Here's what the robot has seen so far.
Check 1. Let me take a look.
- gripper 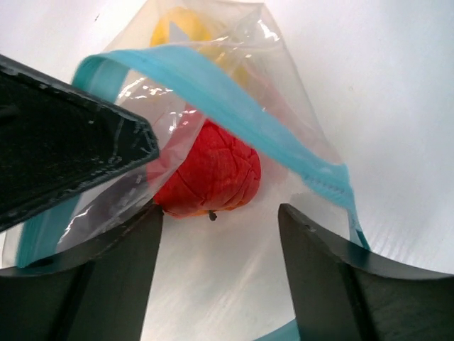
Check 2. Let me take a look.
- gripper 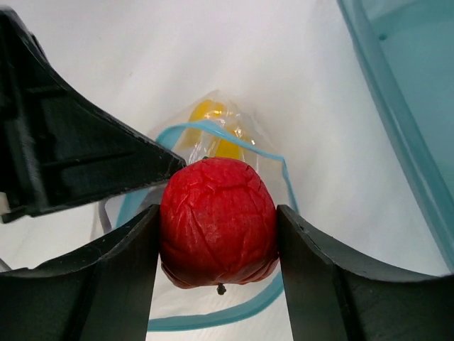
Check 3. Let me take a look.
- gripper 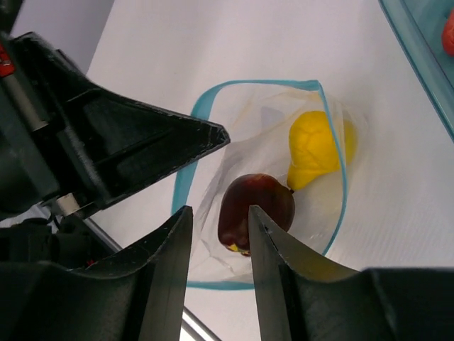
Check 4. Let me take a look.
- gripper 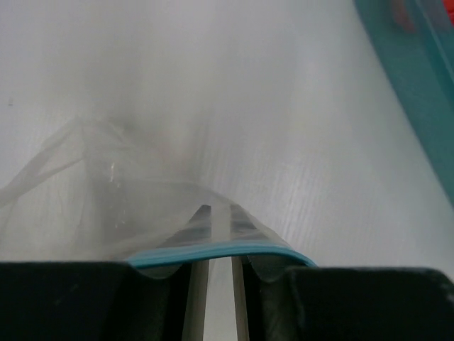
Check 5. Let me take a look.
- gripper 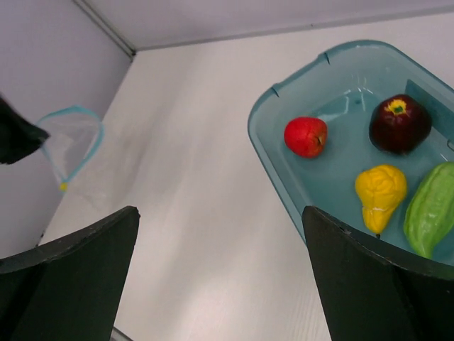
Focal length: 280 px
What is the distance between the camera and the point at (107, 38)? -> Approx. 35.0 inches
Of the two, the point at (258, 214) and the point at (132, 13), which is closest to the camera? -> The point at (258, 214)
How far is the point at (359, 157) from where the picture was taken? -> Approx. 17.4 inches
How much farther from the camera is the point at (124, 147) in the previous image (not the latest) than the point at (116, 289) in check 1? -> 4.8 inches
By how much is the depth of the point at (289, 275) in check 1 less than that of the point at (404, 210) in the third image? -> 5.1 inches
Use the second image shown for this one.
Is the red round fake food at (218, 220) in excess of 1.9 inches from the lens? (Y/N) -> Y
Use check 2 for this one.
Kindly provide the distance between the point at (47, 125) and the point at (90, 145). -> Approx. 0.9 inches
